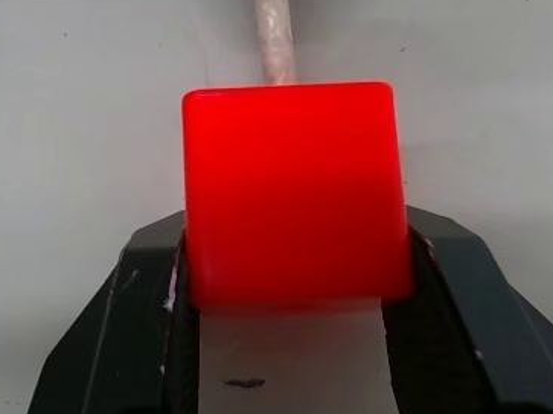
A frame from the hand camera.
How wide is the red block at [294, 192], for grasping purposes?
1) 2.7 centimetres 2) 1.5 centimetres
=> 1) 2.7 centimetres
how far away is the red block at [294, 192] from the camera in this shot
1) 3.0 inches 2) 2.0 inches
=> 1) 3.0 inches
